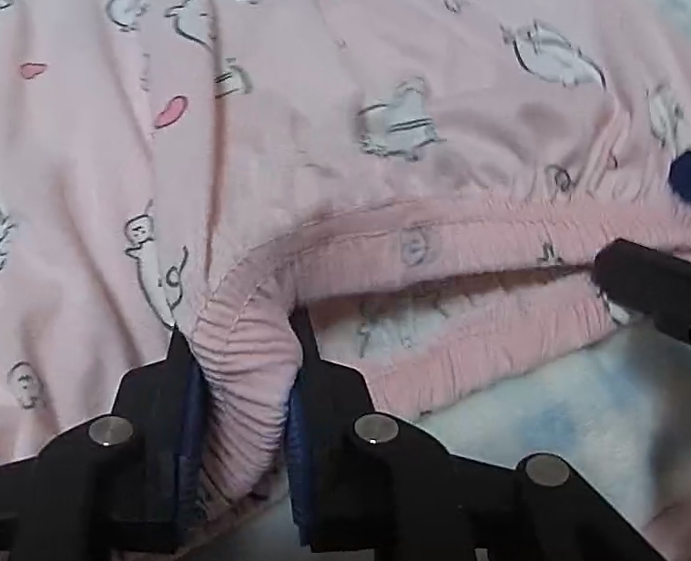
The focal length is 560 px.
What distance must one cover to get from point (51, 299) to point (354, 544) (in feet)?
0.286

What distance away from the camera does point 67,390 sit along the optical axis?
0.108m

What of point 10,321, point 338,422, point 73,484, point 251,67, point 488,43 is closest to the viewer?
point 73,484

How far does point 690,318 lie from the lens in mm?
115

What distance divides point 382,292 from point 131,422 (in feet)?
0.238

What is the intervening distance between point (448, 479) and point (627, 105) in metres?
0.158

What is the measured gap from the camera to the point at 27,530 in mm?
57

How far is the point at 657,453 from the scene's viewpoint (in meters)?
0.132

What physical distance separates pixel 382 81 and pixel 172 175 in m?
0.078

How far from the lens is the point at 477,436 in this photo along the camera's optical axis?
5.11 inches

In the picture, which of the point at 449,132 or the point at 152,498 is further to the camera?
the point at 449,132

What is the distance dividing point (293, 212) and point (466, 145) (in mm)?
60

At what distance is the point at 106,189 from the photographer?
13.4cm

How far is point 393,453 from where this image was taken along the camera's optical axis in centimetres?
8.1

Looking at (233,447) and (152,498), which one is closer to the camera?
(152,498)

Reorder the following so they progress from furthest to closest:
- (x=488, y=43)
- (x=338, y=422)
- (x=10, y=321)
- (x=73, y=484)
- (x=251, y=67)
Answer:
(x=488, y=43)
(x=251, y=67)
(x=10, y=321)
(x=338, y=422)
(x=73, y=484)

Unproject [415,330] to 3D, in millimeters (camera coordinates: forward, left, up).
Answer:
(138, -17, -12)

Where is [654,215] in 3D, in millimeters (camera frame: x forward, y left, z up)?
(156, -97, 15)

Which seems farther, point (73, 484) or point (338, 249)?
point (338, 249)

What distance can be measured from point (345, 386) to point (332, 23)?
0.140 metres

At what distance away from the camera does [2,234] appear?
0.121 metres

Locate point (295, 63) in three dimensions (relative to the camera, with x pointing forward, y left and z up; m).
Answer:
(0.164, 0.014, 0.067)

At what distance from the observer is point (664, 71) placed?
19.7 centimetres
